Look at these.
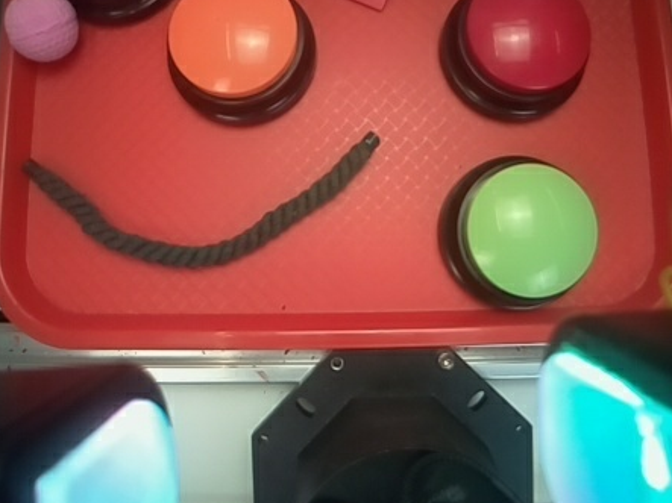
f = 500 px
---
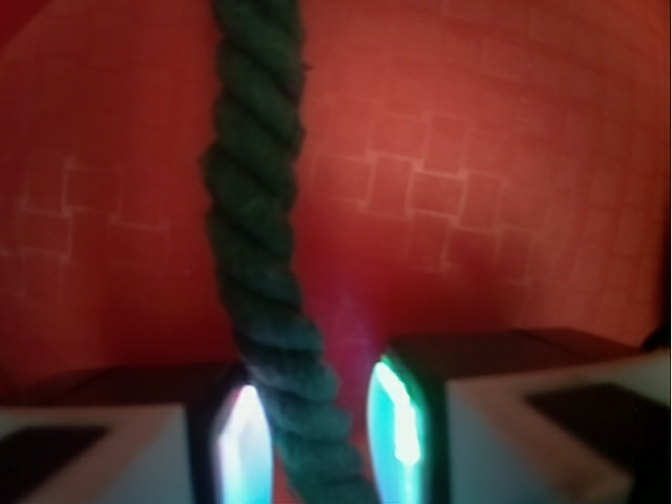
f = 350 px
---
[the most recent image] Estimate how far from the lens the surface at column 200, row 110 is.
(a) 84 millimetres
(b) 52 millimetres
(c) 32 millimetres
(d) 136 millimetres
b

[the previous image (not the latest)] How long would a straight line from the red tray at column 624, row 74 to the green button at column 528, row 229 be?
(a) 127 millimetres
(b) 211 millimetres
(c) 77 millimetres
a

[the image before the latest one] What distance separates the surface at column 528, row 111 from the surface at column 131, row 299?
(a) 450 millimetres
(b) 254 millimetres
b

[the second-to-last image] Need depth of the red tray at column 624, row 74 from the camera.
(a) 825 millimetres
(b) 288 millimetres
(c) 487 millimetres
b

